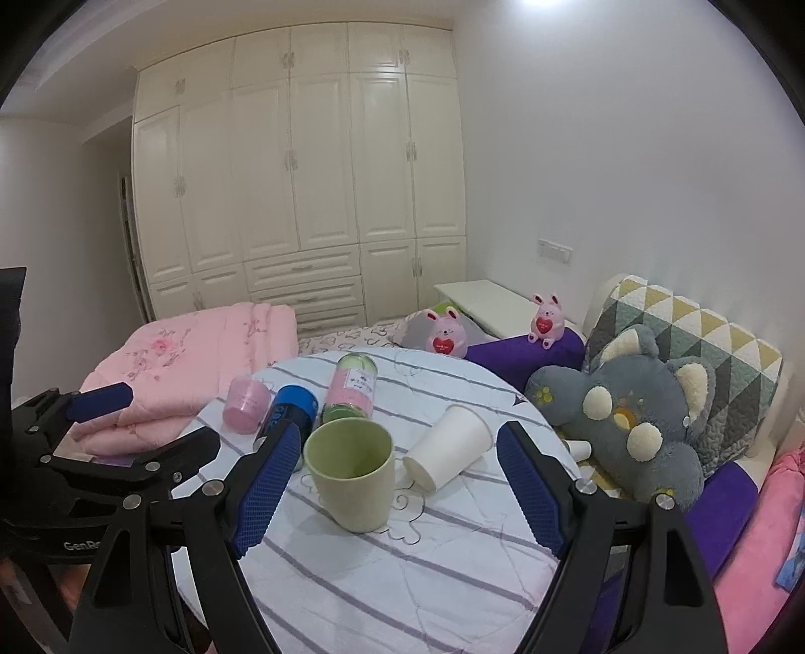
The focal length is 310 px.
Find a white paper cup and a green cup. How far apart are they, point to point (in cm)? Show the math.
White paper cup: at (459, 436), depth: about 31.8 cm
Green cup: at (350, 453), depth: about 29.6 cm
Gap across the image: about 11.3 cm
Depth gap = 31.8 - 29.6 = 2.2 cm
Straight-line distance = sqrt(gap across the image^2 + depth gap^2) = sqrt(11.3^2 + 2.2^2) = 11.5 cm
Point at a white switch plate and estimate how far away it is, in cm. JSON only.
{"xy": [552, 250], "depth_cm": 132.6}
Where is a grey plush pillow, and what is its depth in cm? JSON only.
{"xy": [415, 337], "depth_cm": 143.9}
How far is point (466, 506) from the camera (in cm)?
29.1
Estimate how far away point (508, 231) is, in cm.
164.1
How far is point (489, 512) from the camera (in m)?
0.280
